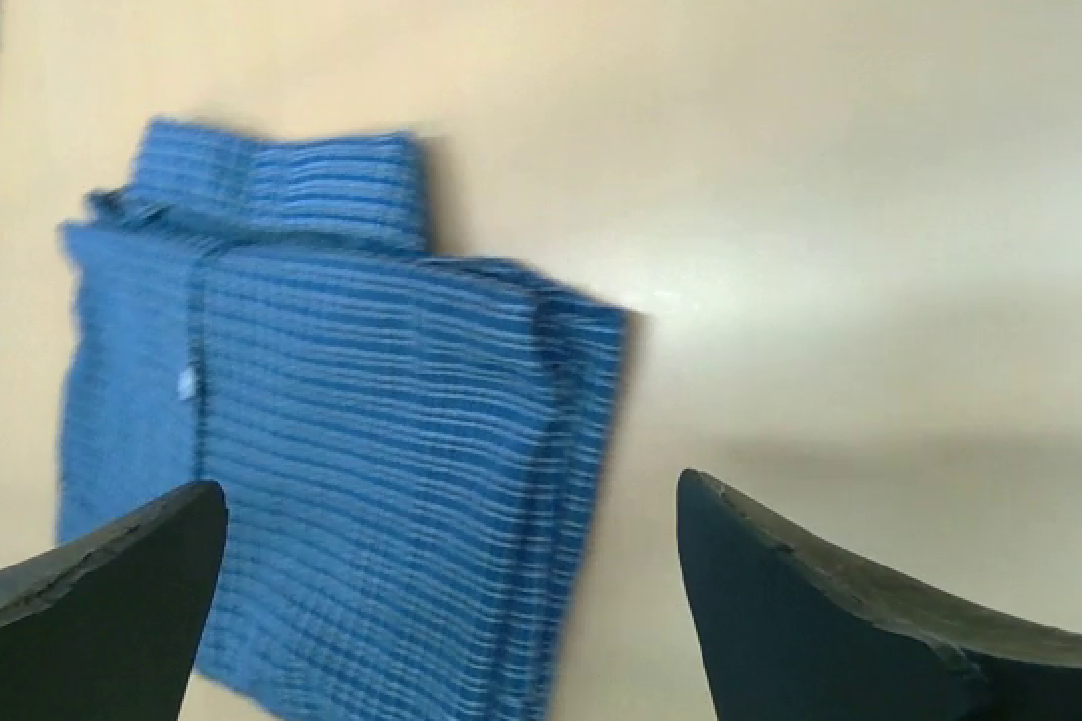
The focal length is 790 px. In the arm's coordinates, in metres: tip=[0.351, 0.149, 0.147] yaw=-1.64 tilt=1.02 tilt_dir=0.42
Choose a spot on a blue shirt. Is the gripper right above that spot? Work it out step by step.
Blue shirt: at (355, 512)
Going straight down, the gripper lands at: (694, 446)
Error right in the image ≈ -0.128 m
Error up in the image ≈ -0.030 m
Image right, in the arm's axes = (cos(yaw), sin(yaw)) = (cos(-1.64), sin(-1.64)) = (-0.069, -0.998)
Image up, in the arm's axes = (-sin(yaw), cos(yaw)) = (0.998, -0.069)
Move = error right * image right + error up * image up = -0.128 * (-0.069, -0.998) + (-0.030) * (0.998, -0.069) = (-0.021, 0.130) m
New position = tip + move = (0.351, 0.149) + (-0.021, 0.130) = (0.330, 0.279) m
Distance to move = sqrt((-0.021)^2 + 0.130^2) = 0.132 m
Lined up (within 0.02 m)? 0.132 >= 0.02, so no
